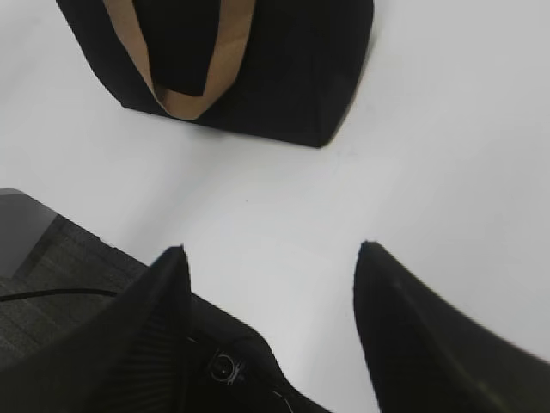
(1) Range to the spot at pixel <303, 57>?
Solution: Looks like 12.5 in.
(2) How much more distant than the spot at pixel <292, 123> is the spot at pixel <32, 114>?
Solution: It's 3.9 in deeper.
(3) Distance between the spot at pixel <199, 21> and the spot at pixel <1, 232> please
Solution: They're about 45.2 in apart.
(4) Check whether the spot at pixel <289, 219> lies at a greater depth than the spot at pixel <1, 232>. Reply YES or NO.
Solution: NO
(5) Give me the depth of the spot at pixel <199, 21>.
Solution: Close to 13.0 in.
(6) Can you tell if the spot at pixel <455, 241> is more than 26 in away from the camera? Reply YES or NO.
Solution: NO
